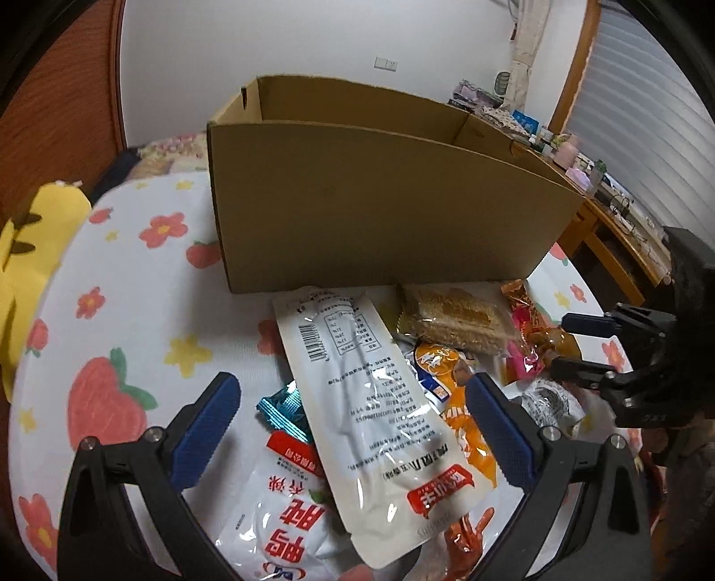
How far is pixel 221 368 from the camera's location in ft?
0.48

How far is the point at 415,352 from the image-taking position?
161mm

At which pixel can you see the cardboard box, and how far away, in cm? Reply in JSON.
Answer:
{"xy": [375, 211], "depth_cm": 15.4}

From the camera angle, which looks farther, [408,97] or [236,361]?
[408,97]

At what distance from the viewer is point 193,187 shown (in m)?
0.26

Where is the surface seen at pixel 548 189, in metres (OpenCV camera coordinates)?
(0.149, -0.084, 0.162)

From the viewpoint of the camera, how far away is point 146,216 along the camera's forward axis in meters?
0.22

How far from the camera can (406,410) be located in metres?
0.12

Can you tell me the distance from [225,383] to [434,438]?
0.311 ft

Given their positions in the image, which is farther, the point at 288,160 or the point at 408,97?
the point at 408,97

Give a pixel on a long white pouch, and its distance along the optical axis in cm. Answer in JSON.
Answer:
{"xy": [372, 403], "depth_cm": 12.2}

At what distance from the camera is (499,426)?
76mm

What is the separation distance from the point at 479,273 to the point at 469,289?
0.02m

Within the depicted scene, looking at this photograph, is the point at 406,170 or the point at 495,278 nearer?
the point at 406,170

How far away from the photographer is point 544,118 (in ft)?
4.27

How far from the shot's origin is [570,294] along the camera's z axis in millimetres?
273

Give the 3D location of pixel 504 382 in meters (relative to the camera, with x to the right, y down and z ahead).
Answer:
(0.108, 0.062, 0.171)

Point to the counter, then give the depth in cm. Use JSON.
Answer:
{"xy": [133, 285], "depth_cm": 16.4}

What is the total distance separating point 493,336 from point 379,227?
107 millimetres

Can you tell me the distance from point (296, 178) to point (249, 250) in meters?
0.06
